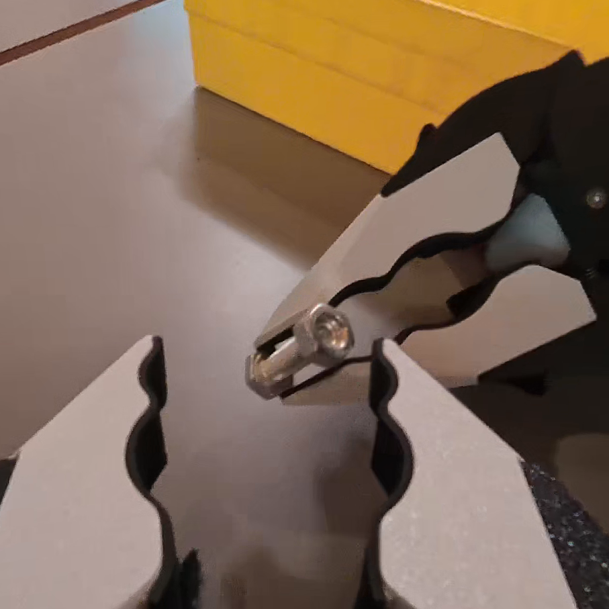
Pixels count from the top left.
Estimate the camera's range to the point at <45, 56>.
475 millimetres.
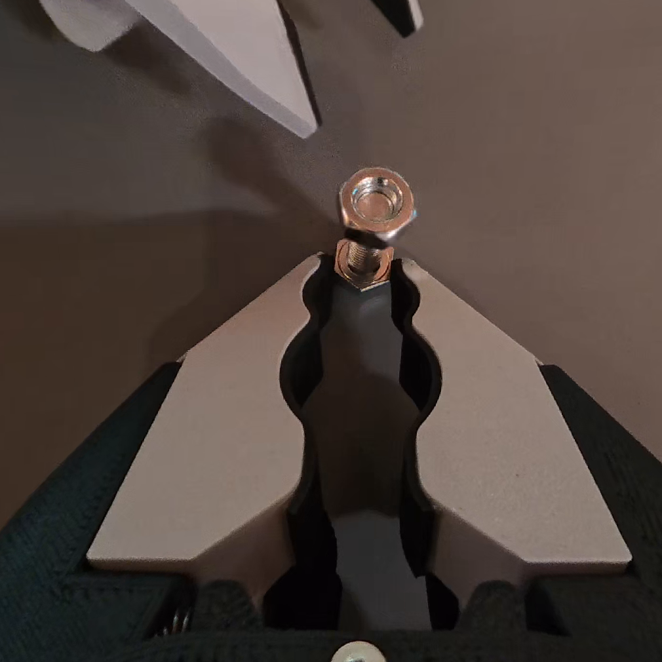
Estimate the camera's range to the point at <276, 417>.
86 millimetres.
